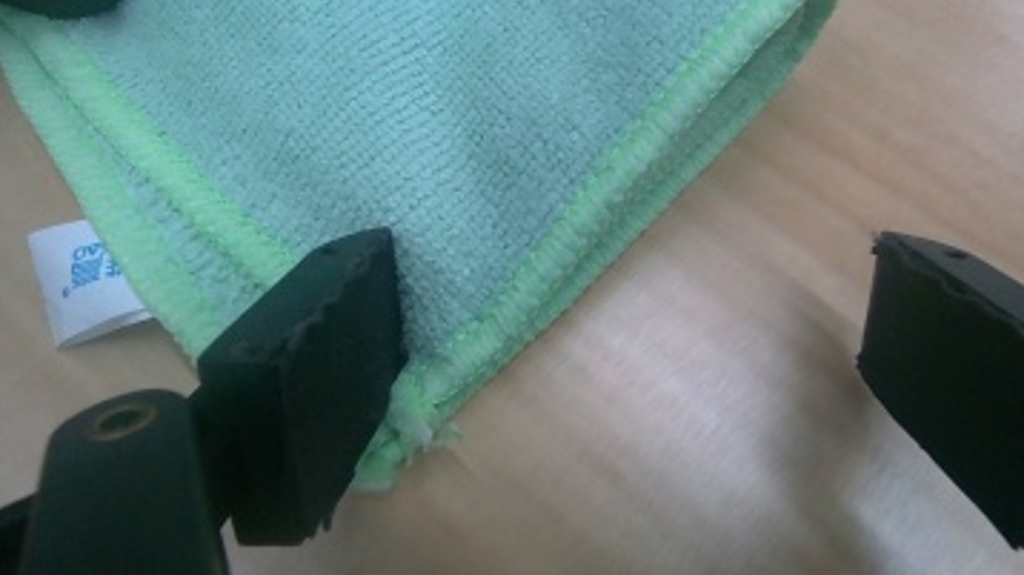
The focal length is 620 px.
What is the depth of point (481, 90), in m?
0.094
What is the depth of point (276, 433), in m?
0.061
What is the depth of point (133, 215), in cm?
10.0
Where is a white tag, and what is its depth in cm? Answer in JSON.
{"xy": [84, 284], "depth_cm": 10.9}
